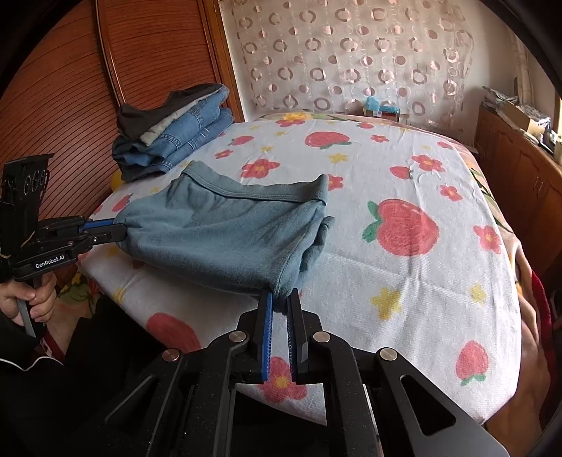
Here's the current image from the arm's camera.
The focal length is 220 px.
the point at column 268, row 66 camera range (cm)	158.9
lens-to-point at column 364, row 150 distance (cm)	29.4
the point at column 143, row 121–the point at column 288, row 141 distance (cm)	26.6
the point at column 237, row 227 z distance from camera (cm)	19.2
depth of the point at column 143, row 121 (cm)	28.9
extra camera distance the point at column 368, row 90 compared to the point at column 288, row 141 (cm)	111.3
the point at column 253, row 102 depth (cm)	193.7
